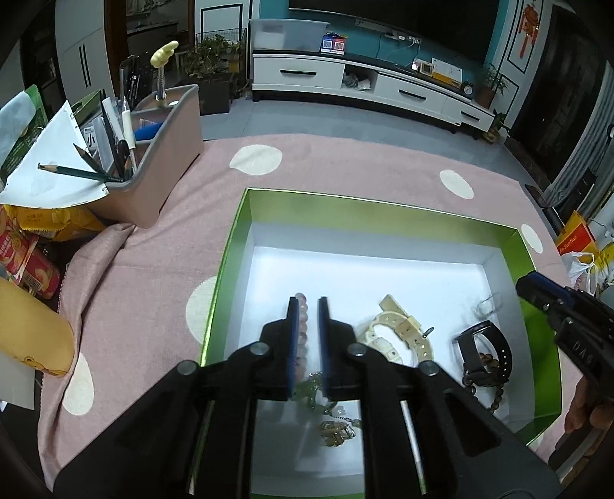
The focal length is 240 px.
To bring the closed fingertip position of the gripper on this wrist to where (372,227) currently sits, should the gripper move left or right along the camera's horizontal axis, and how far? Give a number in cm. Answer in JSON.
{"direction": "right", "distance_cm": 5.4}

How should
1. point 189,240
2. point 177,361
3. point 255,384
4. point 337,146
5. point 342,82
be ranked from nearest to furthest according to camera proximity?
point 255,384
point 177,361
point 189,240
point 337,146
point 342,82

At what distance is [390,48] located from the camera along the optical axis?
1.278 m

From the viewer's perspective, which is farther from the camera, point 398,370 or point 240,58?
point 240,58

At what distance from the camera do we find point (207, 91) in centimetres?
115.7

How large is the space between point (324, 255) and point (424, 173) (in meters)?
0.236

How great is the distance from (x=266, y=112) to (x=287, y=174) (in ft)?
4.338

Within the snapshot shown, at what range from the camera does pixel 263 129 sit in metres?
1.207

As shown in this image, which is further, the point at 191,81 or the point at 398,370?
the point at 191,81

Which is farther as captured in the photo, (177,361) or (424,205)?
(424,205)

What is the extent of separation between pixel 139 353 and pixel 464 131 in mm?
2537

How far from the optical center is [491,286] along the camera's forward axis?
211mm

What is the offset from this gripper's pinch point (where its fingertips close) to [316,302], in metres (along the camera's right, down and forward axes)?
(0.008, 0.014, 0.062)

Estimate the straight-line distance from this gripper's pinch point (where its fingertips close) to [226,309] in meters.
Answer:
0.048

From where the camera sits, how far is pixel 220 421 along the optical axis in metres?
0.043

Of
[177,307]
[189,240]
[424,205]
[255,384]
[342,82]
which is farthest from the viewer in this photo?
[342,82]

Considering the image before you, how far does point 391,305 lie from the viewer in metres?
0.184

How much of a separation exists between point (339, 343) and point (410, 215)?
5.17 inches

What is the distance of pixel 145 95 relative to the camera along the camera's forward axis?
0.221 m

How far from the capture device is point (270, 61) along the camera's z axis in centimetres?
116.2

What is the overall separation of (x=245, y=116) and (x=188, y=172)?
4.138 feet

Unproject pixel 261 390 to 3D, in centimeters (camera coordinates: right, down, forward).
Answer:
(-1.4, 4.5, 6.1)

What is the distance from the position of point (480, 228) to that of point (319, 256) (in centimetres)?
16.1

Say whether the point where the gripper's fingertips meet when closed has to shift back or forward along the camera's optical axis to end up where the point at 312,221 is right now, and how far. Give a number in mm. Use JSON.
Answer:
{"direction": "forward", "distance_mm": 55}

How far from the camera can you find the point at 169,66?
2.148 m

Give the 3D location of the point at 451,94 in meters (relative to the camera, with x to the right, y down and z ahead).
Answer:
(1.109, -1.141, 1.287)

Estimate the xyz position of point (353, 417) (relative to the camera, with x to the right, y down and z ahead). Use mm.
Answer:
(35, 130, 138)
